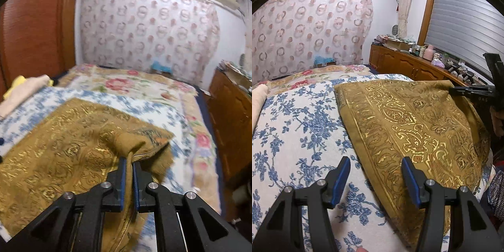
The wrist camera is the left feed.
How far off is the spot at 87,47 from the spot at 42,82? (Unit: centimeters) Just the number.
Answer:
195.5
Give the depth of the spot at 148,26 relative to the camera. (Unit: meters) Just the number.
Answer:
1.393
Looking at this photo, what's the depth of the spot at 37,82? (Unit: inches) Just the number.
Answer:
15.1
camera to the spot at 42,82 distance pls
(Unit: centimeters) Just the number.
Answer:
40.2
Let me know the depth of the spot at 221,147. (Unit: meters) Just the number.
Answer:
1.084
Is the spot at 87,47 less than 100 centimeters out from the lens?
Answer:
No.
